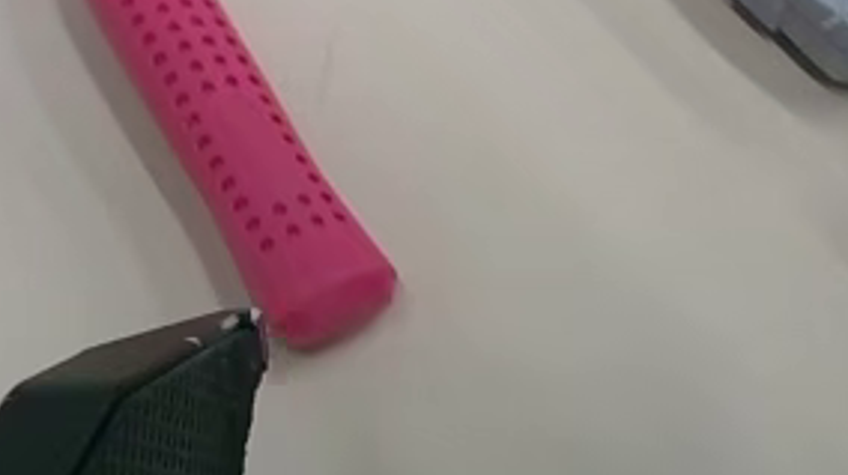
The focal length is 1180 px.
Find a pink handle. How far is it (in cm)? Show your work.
Pixel: (318, 273)
Opposite edges: (169, 138), (262, 78)
Apparent size = sqrt((262 - 169)^2 + (138 - 78)^2) = 111 px
Real size: about 1.9 cm
Distance = focal length * real size / apparent size = 1180 * 1.9 / 111 = 20.2 cm
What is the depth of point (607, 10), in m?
0.259
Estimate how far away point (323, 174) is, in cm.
20.3
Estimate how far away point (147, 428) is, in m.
0.078
